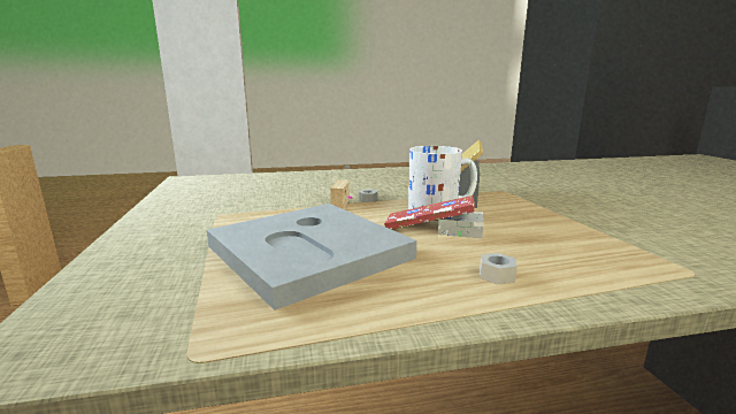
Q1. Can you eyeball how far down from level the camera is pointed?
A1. Roughly 17°

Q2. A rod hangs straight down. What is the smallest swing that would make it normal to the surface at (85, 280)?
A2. Roughly 0°

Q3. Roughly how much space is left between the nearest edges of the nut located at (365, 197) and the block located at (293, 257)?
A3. Roughly 11.0 centimetres

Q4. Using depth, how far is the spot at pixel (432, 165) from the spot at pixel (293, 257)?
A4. Roughly 27.3 centimetres

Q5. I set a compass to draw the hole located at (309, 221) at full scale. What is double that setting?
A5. Roughly 3.7 centimetres

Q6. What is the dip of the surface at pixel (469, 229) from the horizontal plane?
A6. Roughly 90°

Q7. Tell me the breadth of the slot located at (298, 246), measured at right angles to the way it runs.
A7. Roughly 5.1 centimetres

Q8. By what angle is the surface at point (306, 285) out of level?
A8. Roughly 90°

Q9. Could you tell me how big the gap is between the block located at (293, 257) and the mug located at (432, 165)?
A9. Roughly 11.4 centimetres

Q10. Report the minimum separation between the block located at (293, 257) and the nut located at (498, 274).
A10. Roughly 8.0 centimetres

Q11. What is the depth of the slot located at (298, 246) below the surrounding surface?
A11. Roughly 0.7 centimetres

